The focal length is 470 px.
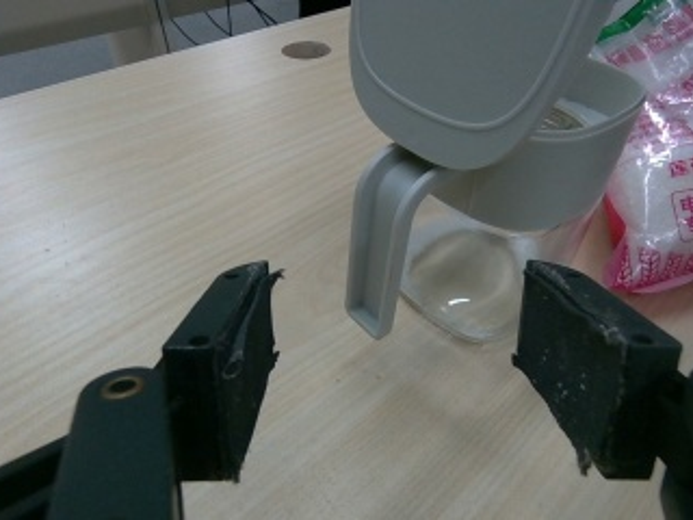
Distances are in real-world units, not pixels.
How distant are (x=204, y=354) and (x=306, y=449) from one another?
0.389 ft

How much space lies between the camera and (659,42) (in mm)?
293

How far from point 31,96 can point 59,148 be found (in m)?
0.105

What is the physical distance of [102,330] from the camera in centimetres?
21.7

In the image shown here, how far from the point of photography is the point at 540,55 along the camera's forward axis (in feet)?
0.326

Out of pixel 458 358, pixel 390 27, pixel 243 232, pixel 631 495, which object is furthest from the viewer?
pixel 243 232

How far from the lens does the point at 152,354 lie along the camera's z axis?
0.677ft

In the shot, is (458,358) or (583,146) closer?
(583,146)

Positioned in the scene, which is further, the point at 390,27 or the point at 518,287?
the point at 518,287

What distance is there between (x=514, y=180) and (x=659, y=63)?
229 mm

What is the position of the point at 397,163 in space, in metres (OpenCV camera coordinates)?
(0.017, -0.032, 0.155)

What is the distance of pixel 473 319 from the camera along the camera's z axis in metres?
0.216

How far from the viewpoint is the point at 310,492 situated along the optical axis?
16.3 cm

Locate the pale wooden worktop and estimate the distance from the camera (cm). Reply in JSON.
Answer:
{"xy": [74, 204], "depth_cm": 28.5}

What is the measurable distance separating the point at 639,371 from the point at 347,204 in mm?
225

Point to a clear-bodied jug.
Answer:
(507, 228)

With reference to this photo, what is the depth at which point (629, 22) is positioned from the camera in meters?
0.302

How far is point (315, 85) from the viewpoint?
1.348 ft

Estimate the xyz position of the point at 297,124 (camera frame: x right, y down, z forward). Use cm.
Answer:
(-3.7, -10.3, 35.8)
